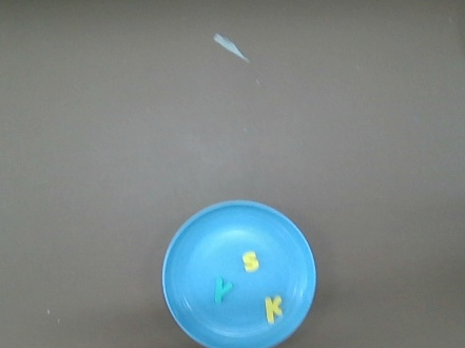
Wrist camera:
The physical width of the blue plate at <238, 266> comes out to twenty centimetres.
